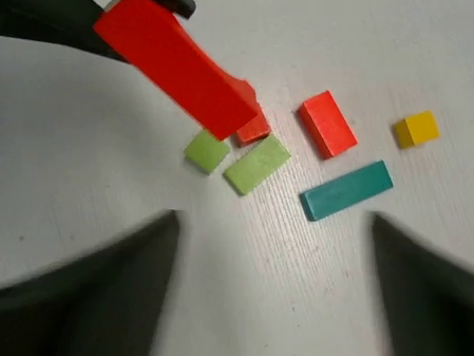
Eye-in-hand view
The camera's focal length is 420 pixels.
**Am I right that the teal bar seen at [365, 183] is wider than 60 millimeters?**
Nope

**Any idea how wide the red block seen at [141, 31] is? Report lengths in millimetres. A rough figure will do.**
~25 millimeters

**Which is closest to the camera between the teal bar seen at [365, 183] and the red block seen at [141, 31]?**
The red block

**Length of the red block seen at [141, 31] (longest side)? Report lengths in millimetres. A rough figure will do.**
~74 millimeters

